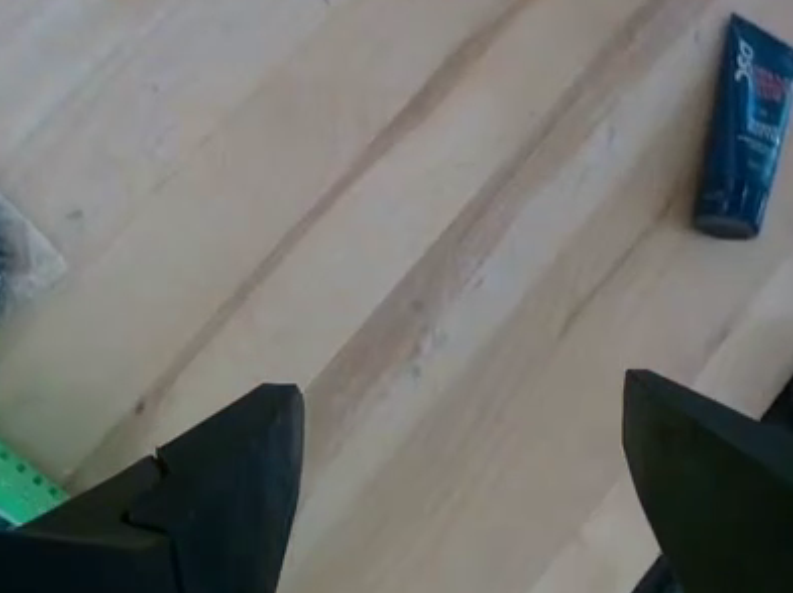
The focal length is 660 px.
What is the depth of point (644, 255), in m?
0.301
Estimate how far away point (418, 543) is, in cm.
28.0
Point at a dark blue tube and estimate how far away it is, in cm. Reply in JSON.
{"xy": [763, 61], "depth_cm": 30.3}
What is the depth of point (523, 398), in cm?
28.9
